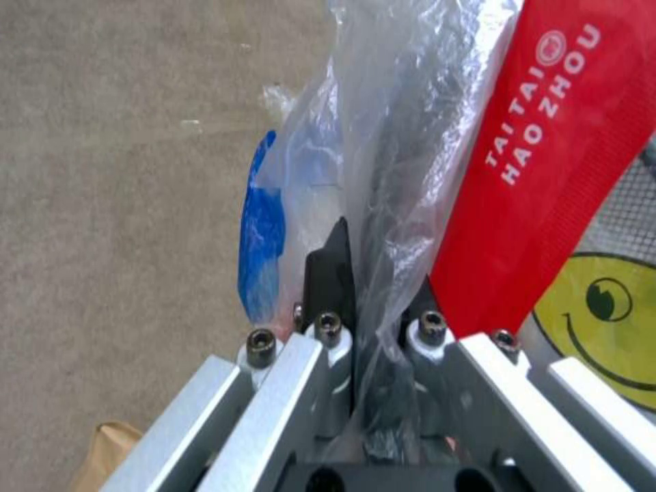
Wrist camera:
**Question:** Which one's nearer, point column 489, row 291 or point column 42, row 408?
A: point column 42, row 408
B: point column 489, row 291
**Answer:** B

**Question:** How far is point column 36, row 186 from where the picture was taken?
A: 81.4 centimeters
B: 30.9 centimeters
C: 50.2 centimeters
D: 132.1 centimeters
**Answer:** C

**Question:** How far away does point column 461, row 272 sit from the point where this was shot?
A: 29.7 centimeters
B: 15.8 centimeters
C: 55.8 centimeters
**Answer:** B

